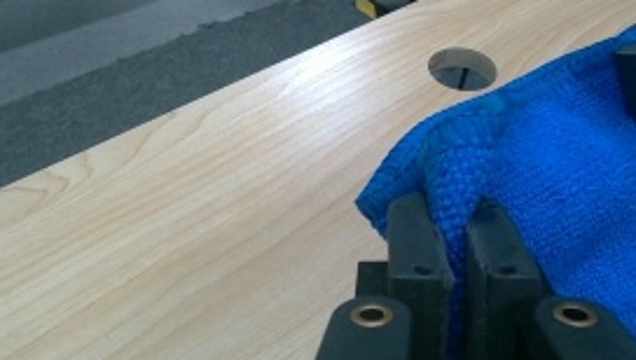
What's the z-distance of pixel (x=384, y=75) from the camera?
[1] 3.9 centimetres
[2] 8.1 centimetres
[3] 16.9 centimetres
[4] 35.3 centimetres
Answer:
4
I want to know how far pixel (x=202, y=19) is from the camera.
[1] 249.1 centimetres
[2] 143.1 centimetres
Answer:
2
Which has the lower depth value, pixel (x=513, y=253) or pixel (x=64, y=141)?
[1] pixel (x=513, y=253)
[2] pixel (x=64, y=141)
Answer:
1
